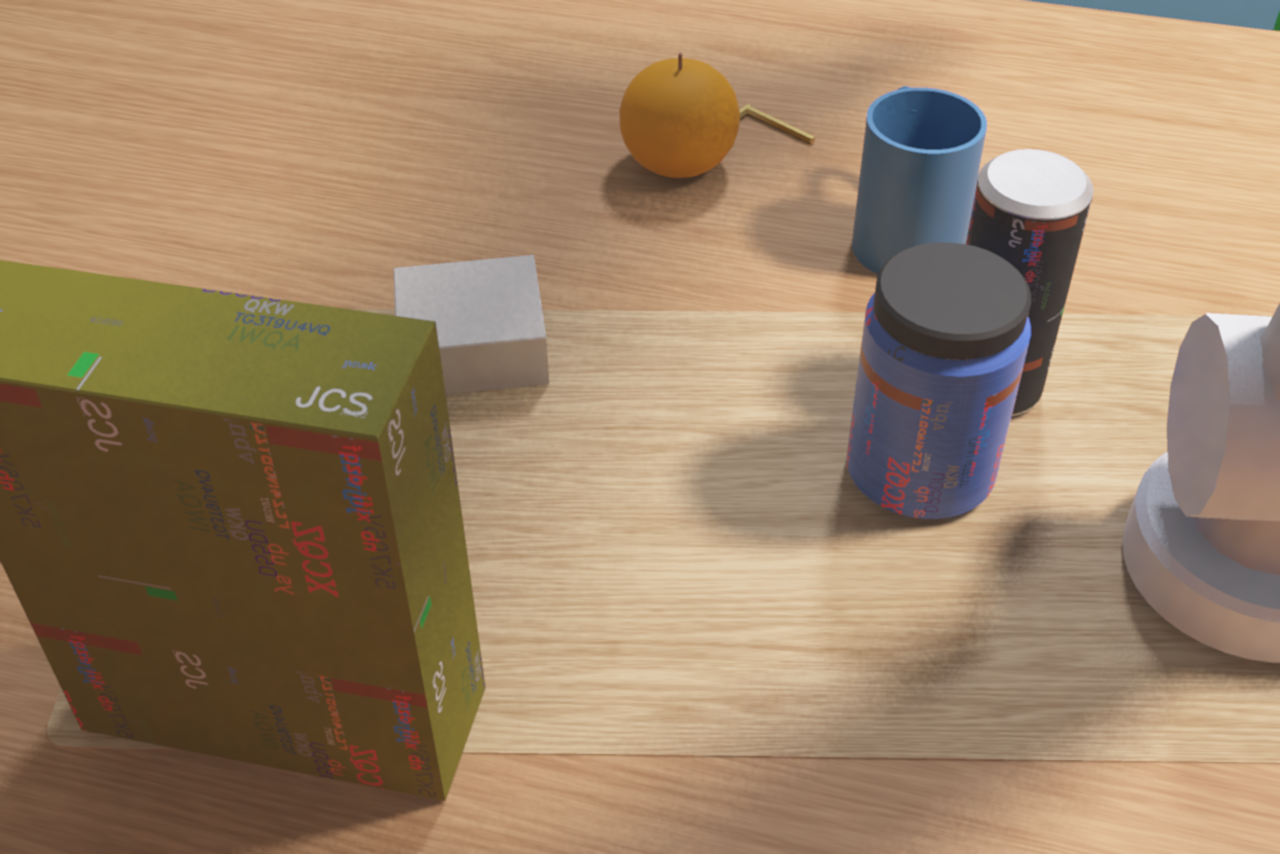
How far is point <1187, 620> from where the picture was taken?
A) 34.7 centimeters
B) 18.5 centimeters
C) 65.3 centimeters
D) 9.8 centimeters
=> C)
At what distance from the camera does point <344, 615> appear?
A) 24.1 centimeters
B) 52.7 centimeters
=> B)
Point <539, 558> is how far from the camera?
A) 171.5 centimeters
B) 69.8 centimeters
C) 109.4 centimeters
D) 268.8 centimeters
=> B)
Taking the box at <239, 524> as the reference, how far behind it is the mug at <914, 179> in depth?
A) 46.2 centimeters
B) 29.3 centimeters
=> B)
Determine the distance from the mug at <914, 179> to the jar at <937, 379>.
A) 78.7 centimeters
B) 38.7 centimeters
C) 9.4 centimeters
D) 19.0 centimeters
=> D)
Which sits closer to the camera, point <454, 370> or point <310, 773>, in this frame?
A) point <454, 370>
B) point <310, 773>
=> B)
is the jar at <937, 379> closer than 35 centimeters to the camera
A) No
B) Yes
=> A)
